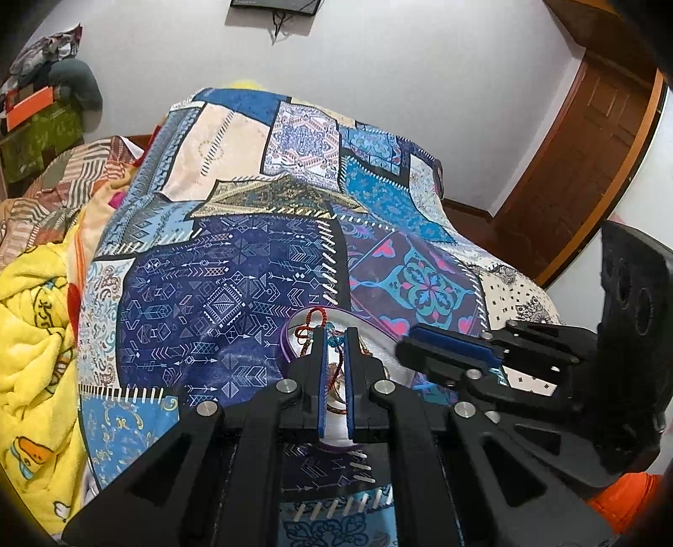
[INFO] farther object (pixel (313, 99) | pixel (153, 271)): Pixel (313, 99)
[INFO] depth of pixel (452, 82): 112.2 cm
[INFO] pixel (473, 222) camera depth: 194.9 cm
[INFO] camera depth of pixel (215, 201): 32.1 cm
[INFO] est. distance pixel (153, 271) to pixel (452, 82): 169.0 cm
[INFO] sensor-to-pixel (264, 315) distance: 19.1 cm
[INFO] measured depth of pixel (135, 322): 16.1 cm
